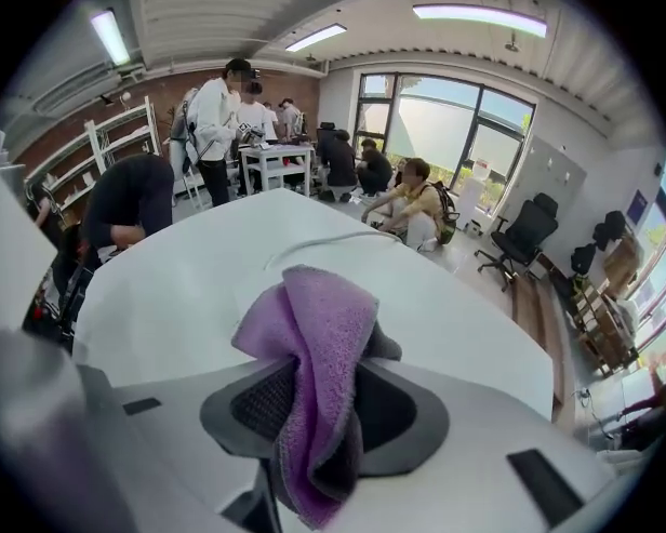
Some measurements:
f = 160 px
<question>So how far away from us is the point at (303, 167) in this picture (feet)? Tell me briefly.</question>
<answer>Roughly 5.4 ft from the viewpoint.</answer>
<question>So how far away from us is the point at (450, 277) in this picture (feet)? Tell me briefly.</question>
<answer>Roughly 0.8 ft from the viewpoint.</answer>
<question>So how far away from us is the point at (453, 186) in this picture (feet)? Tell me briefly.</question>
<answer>Roughly 8.4 ft from the viewpoint.</answer>
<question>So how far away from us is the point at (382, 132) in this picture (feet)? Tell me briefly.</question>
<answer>Roughly 9.6 ft from the viewpoint.</answer>
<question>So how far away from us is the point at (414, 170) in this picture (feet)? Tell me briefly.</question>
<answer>Roughly 4.1 ft from the viewpoint.</answer>
